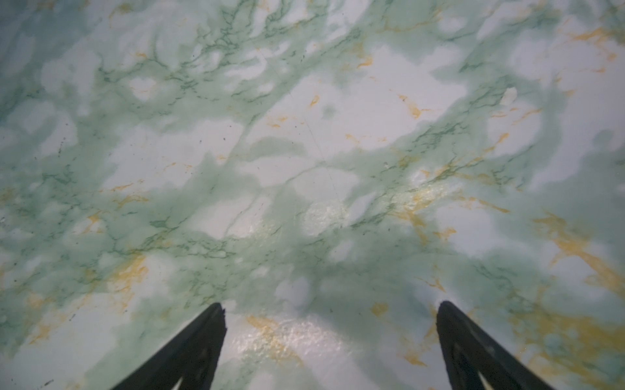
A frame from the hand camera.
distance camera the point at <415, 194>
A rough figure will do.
126 millimeters
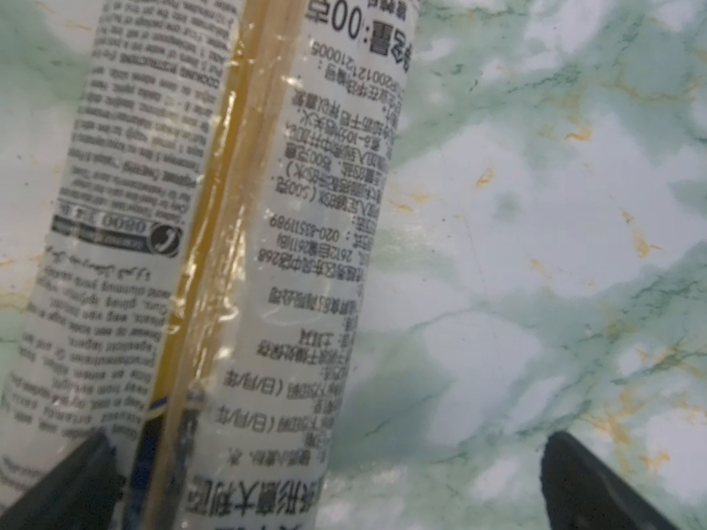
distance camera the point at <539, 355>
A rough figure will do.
154 millimeters
